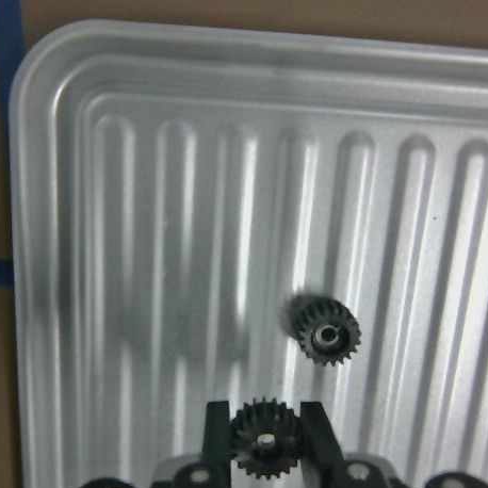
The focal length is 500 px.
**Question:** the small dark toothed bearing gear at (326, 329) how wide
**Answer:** Somewhere near 2.5 centimeters.

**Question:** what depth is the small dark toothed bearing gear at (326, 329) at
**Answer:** Maybe 20.7 centimeters.

